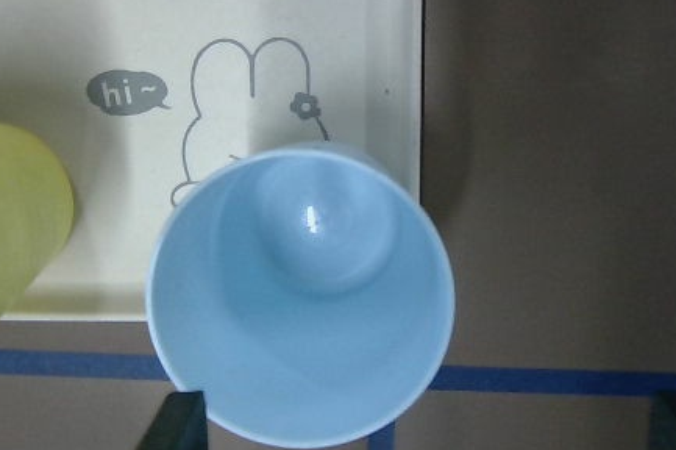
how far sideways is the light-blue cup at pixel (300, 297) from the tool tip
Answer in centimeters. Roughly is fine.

left by 4cm

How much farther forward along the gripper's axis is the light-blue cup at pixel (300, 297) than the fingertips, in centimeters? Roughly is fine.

about 9cm

